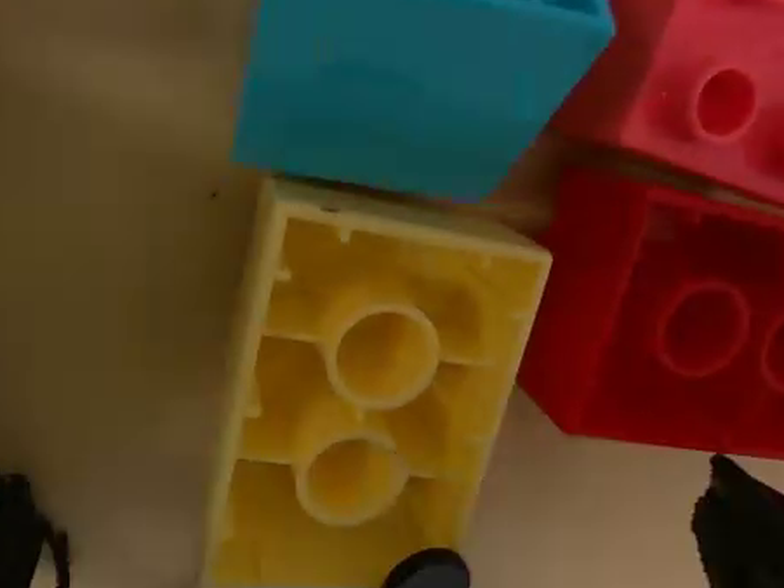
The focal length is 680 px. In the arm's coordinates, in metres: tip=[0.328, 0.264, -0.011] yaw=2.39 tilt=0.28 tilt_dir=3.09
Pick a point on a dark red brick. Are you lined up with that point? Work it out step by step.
Dark red brick: pixel (724, 329)
Going straight down, the gripper lands at: (359, 512)
Gap right in the picture ≈ 0.050 m
Gap up in the picture ≈ 0.026 m
Picture right, in the arm's axes = (cos(yaw), sin(yaw)) = (cos(2.39), sin(2.39)) = (-0.731, 0.683)
Picture up, in the arm's axes = (-sin(yaw), cos(yaw)) = (-0.683, -0.731)
Move = gap right × picture right + gap up × picture up = 0.050 × (-0.731, 0.683) + 0.026 × (-0.683, -0.731) = (-0.054, 0.015) m
Target = tip + move = (0.328, 0.264) + (-0.054, 0.015) = (0.274, 0.279) m
Length of the move = √((-0.054)² + 0.015²) = 0.056 m
Lined up (within 0.02 m)? 0.056 ≥ 0.02, so no
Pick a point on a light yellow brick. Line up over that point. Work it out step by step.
Light yellow brick: pixel (369, 383)
Going straight down, the gripper lands at: (359, 512)
Gap right in the picture ≈ 0.000 m
Gap up in the picture ≈ 0.023 m
Picture right, in the arm's axes = (cos(yaw), sin(yaw)) = (cos(2.39), sin(2.39)) = (-0.731, 0.683)
Picture up, in the arm's axes = (-sin(yaw), cos(yaw)) = (-0.683, -0.731)
Move = gap right × picture right + gap up × picture up = 0.000 × (-0.731, 0.683) + 0.023 × (-0.683, -0.731) = (-0.016, -0.017) m
Target = tip + move = (0.328, 0.264) + (-0.016, -0.017) = (0.312, 0.247) m
Length of the move = √((-0.016)² + (-0.017)²) = 0.023 m
Lined up already (within 0.02 m)? 0.023 ≥ 0.02, so no
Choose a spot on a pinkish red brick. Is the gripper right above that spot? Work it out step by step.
Pinkish red brick: pixel (776, 51)
Going straight down, the gripper lands at: (359, 512)
Gap right in the picture ≈ 0.050 m
Gap up in the picture ≈ 0.062 m
Picture right, in the arm's axes = (cos(yaw), sin(yaw)) = (cos(2.39), sin(2.39)) = (-0.731, 0.683)
Picture up, in the arm's axes = (-sin(yaw), cos(yaw)) = (-0.683, -0.731)
Move = gap right × picture right + gap up × picture up = 0.050 × (-0.731, 0.683) + 0.062 × (-0.683, -0.731) = (-0.079, -0.011) m
Target = tip + move = (0.328, 0.264) + (-0.079, -0.011) = (0.249, 0.253) m
Length of the move = √((-0.079)² + (-0.011)²) = 0.080 m
Lined up (within 0.02 m)? 0.080 ≥ 0.02, so no
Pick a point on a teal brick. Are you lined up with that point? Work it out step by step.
Teal brick: pixel (385, 105)
Going straight down, the gripper lands at: (359, 512)
Gap right in the picture ≈ 0.001 m
Gap up in the picture ≈ 0.056 m
Picture right, in the arm's axes = (cos(yaw), sin(yaw)) = (cos(2.39), sin(2.39)) = (-0.731, 0.683)
Picture up, in the arm's axes = (-sin(yaw), cos(yaw)) = (-0.683, -0.731)
Move = gap right × picture right + gap up × picture up = 0.001 × (-0.731, 0.683) + 0.056 × (-0.683, -0.731) = (-0.039, -0.040) m
Target = tip + move = (0.328, 0.264) + (-0.039, -0.040) = (0.289, 0.224) m
Length of the move = √((-0.039)² + (-0.040)²) = 0.056 m
Lined up (within 0.02 m)? 0.056 ≥ 0.02, so no
